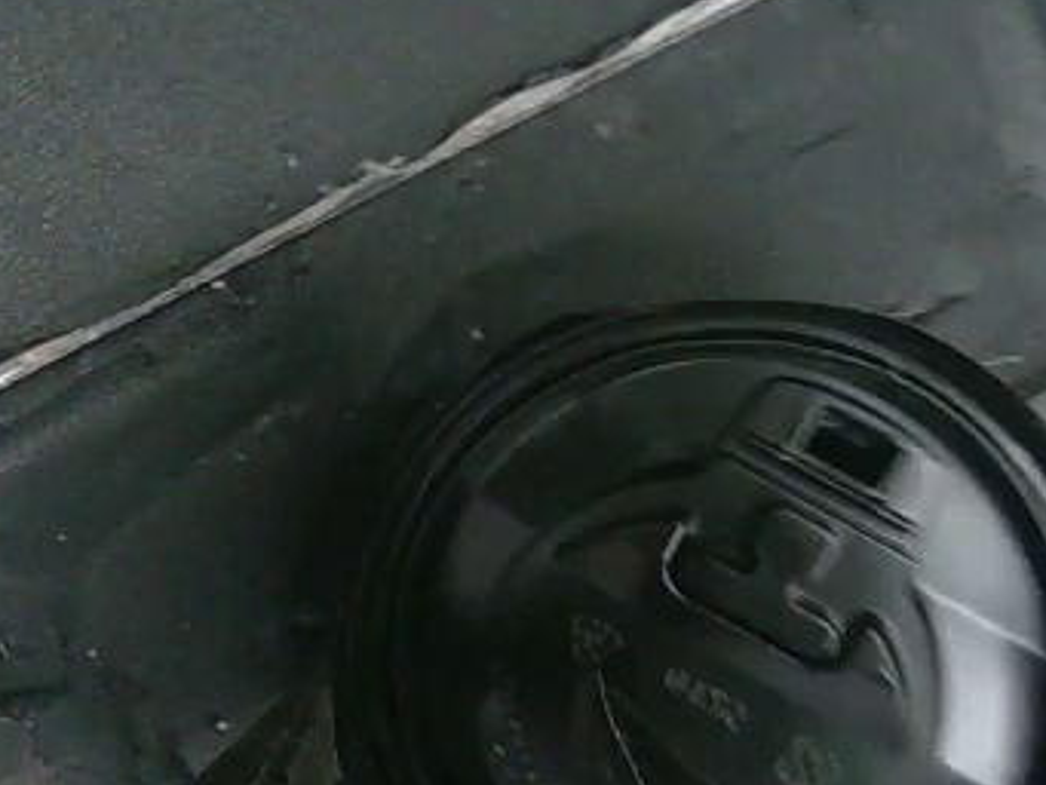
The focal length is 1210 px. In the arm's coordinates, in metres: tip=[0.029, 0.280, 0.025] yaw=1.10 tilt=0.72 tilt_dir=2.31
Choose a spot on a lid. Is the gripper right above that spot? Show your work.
Lid: at (799, 639)
Where the gripper would land: (450, 714)
Offset right in the image ≈ 0.041 m
Offset up in the image ≈ 0.010 m
Image right, in the arm's axes = (cos(yaw), sin(yaw)) = (cos(1.10), sin(1.10)) = (0.454, 0.891)
Image up, in the arm's axes = (-sin(yaw), cos(yaw)) = (-0.891, 0.454)
Move = offset right · image right + offset up · image up = 0.041 · (0.454, 0.891) + 0.010 · (-0.891, 0.454) = (0.010, 0.041) m
New position = tip + move = (0.029, 0.280) + (0.010, 0.041) = (0.039, 0.321) m
Length of the move = √(0.010² + 0.041²) = 0.042 m
Lined up (within 0.02 m)? 0.042 ≥ 0.02, so no
